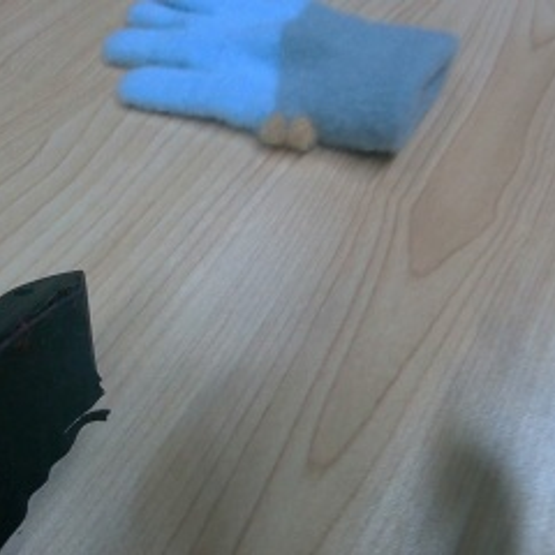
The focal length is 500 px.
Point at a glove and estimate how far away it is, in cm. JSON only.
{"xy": [292, 56], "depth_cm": 17.3}
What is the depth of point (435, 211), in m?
0.150
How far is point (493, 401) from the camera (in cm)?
11.7
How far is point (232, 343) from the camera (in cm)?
12.6
